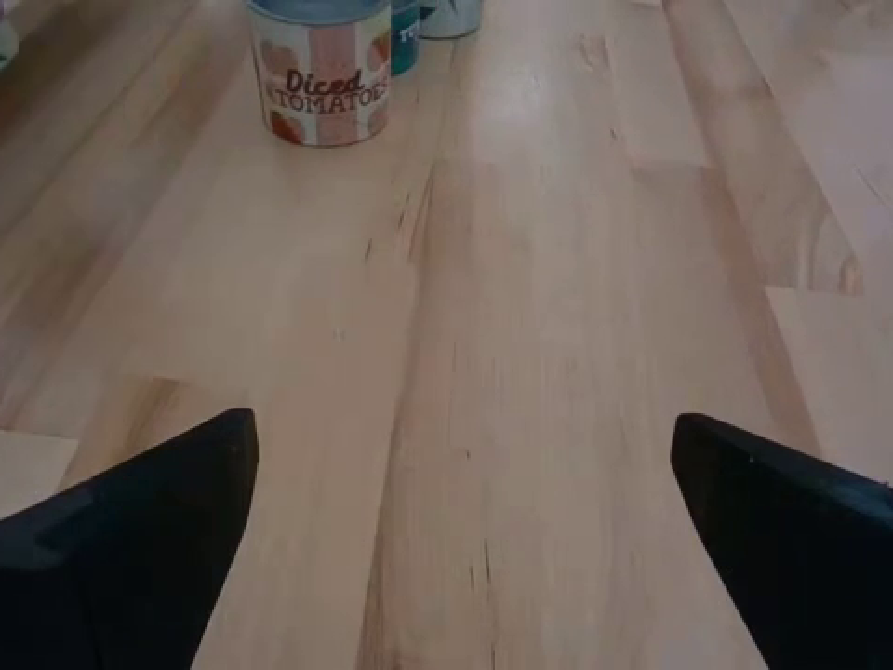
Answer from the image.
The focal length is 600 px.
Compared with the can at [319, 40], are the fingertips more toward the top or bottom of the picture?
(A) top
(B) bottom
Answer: (B)
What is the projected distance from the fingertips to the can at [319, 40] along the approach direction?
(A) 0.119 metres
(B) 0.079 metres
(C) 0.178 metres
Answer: (C)
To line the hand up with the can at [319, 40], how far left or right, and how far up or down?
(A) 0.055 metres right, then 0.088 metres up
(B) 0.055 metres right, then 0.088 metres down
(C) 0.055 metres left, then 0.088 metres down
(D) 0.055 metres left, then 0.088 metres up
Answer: (D)
